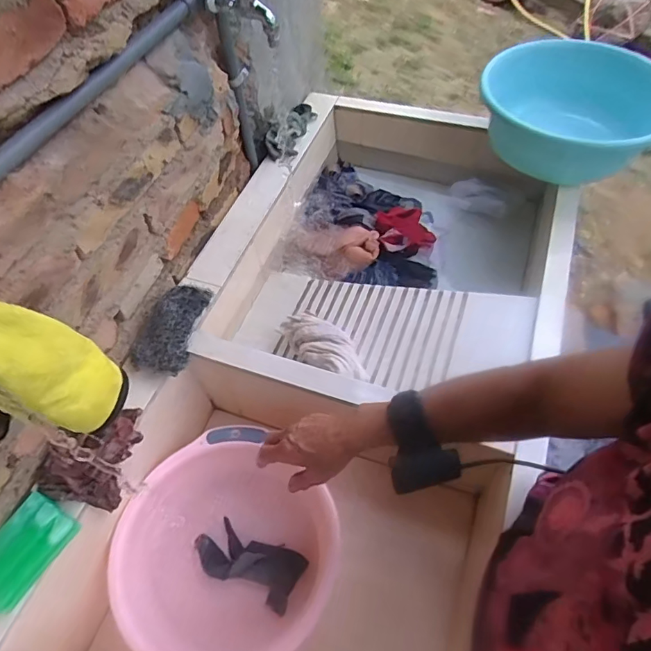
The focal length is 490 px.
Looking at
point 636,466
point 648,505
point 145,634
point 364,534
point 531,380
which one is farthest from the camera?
point 364,534

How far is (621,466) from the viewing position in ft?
1.040

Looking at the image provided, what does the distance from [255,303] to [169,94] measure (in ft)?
1.148

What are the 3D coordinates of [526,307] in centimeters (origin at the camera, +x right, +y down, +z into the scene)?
(31.0, -2.7, 75.0)

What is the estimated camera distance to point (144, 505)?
0.638 metres

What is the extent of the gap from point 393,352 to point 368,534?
270 millimetres

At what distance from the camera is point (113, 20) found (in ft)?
1.754

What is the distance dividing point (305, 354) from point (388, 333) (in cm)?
14.3

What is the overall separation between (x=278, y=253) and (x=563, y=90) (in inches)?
30.69

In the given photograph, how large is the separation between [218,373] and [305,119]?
668 mm

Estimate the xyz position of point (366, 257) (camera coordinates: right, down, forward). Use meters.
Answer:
(0.080, -0.132, 0.936)

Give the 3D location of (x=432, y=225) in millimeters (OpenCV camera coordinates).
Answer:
(232, -217, 1051)

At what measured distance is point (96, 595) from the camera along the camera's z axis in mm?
671

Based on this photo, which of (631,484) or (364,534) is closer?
(631,484)

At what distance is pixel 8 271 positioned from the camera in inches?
19.26

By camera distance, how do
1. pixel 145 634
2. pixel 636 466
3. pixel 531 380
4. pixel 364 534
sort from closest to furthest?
pixel 636 466 < pixel 531 380 < pixel 145 634 < pixel 364 534

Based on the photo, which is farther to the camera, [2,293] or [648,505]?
[2,293]

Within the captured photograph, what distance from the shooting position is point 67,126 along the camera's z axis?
1.773 ft

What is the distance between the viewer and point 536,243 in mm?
1014

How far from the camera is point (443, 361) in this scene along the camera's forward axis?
730 millimetres

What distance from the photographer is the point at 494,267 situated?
104.4 centimetres

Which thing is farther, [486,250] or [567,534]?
[486,250]

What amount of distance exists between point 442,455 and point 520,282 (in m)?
0.661
